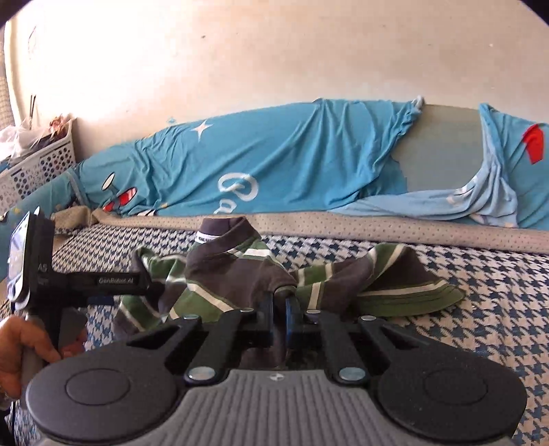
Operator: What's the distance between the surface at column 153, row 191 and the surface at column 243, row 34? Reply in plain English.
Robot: About 355 millimeters, straight-line.
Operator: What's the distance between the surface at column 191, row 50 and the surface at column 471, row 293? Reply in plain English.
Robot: About 601 millimeters, straight-line.
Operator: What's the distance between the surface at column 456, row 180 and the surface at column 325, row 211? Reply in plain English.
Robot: About 191 millimeters, straight-line.
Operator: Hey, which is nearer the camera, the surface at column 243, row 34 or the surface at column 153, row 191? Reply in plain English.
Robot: The surface at column 243, row 34 is closer to the camera.
